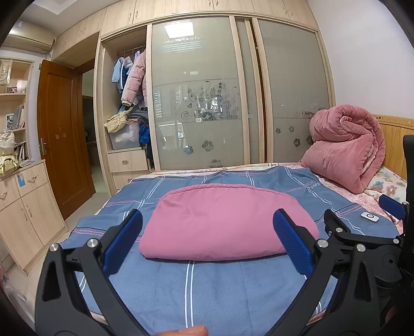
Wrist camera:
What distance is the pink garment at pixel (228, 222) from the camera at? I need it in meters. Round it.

0.46 m

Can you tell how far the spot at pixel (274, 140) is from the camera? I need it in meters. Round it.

1.31 m

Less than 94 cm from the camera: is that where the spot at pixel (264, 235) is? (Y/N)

Y

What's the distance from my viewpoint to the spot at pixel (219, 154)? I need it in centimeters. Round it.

134 cm

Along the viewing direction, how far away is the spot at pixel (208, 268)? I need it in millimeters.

378 mm

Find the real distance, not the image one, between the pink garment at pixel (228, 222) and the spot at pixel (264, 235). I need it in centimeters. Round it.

12 cm

